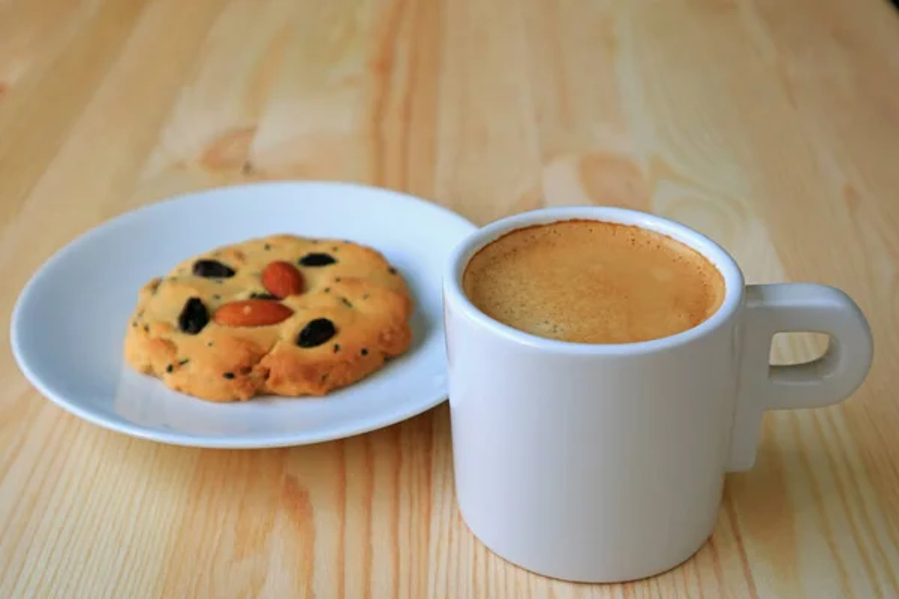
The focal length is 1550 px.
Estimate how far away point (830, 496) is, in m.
0.425
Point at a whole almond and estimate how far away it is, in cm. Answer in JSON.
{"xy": [252, 313], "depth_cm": 47.8}
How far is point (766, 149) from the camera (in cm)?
62.4
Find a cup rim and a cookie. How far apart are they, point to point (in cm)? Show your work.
Cup rim: pixel (609, 217), depth ~ 41.7 cm
Cookie: pixel (271, 319), depth ~ 47.8 cm
Gap in the image plane ~ 10.1 cm
Depth gap = 47.8 - 41.7 = 6.1 cm
Distance = sqrt(gap in the image plane**2 + depth gap**2) = sqrt(10.1**2 + 6.1**2) = 11.8 cm
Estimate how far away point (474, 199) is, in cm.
59.9
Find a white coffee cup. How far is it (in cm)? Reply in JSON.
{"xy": [627, 414], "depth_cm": 37.2}
